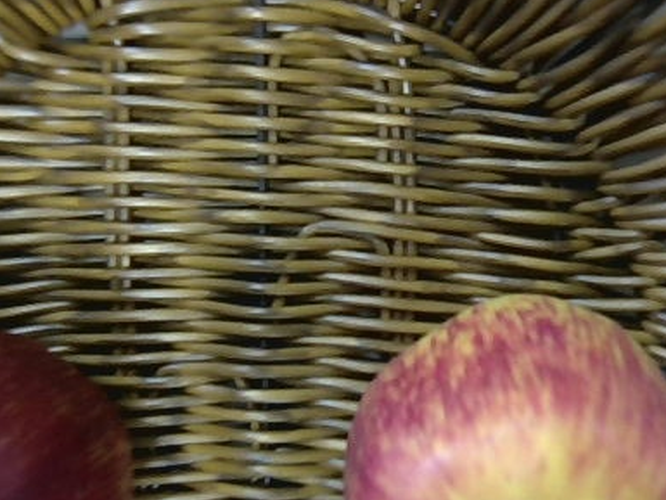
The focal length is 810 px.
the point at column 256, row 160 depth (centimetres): 19
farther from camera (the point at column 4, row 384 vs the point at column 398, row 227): point at column 398, row 227
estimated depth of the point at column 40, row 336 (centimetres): 20
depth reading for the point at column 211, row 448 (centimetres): 21
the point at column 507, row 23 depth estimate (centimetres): 17
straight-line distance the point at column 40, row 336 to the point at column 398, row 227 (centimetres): 9
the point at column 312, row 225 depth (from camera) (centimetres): 19
